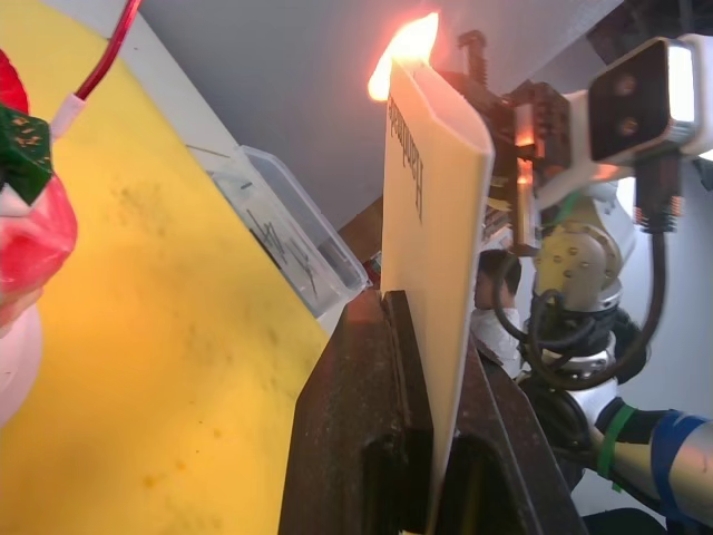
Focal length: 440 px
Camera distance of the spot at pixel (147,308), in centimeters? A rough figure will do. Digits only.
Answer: 25
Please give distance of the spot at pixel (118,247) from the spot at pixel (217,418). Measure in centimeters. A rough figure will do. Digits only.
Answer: 12
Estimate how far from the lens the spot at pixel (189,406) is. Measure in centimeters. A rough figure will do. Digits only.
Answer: 22
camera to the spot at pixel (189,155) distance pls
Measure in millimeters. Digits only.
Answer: 443
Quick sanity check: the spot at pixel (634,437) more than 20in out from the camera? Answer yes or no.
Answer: No
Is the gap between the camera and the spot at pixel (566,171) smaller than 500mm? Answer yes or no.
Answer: Yes
